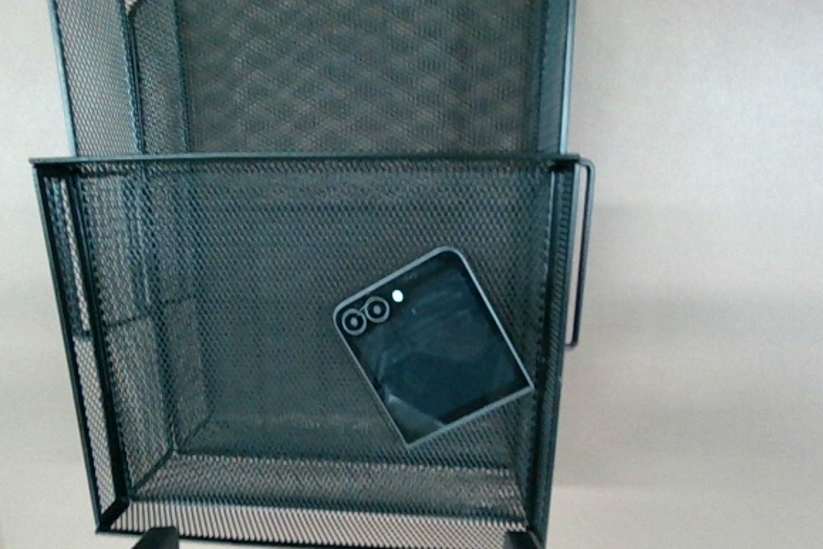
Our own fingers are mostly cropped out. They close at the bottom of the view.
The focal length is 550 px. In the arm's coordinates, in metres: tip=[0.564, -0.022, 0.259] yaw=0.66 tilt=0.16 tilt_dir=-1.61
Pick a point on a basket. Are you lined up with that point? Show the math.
Basket: pixel (232, 423)
Spot straight below the gripper: (383, 404)
Error right in the picture ≈ -0.132 m
Error up in the picture ≈ -0.064 m
Picture right, in the arm's axes = (cos(yaw), sin(yaw)) = (cos(0.66), sin(0.66)) = (0.790, 0.613)
Picture up, in the arm's axes = (-sin(yaw), cos(yaw)) = (-0.613, 0.790)
Move = error right × picture right + error up × picture up = -0.132 × (0.790, 0.613) + (-0.064) × (-0.613, 0.790) = (-0.065, -0.131) m
New position = tip + move = (0.564, -0.022) + (-0.065, -0.131) = (0.499, -0.153) m
Distance to move = √((-0.065)² + (-0.131)²) = 0.146 m
Lined up (within 0.02 m)? 0.146 ≥ 0.02, so no
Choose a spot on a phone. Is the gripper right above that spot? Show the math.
Phone: pixel (428, 344)
Spot straight below the gripper: (383, 404)
Error right in the picture ≈ 0.022 m
Error up in the picture ≈ 0.032 m
Picture right, in the arm's axes = (cos(yaw), sin(yaw)) = (cos(0.66), sin(0.66)) = (0.790, 0.613)
Picture up, in the arm's axes = (-sin(yaw), cos(yaw)) = (-0.613, 0.790)
Move = error right × picture right + error up × picture up = 0.022 × (0.790, 0.613) + 0.032 × (-0.613, 0.790) = (-0.002, 0.039) m
New position = tip + move = (0.564, -0.022) + (-0.002, 0.039) = (0.562, 0.017) m
Distance to move = √((-0.002)² + 0.039²) = 0.039 m
Lined up (within 0.02 m)? 0.039 ≥ 0.02, so no
